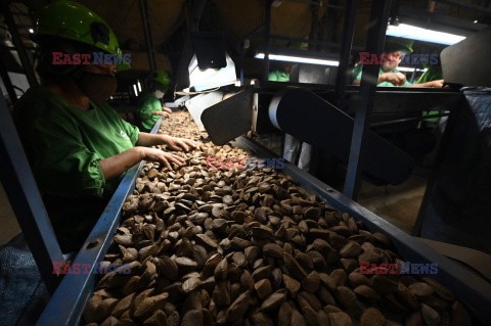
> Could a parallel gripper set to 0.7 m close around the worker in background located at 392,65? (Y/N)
Y
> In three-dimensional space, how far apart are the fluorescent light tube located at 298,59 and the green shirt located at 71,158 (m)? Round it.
3.0 m
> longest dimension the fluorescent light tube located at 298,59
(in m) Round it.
1.1 m
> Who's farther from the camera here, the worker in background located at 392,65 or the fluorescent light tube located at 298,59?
the fluorescent light tube
